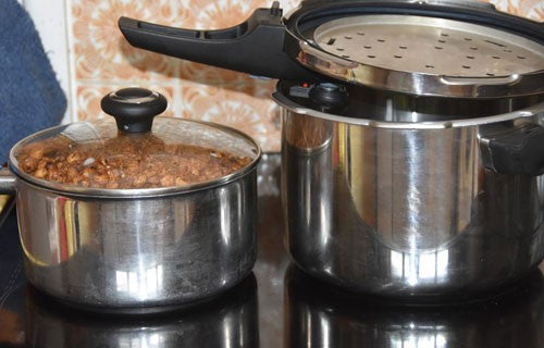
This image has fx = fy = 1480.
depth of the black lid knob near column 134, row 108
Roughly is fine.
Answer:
1.2 m
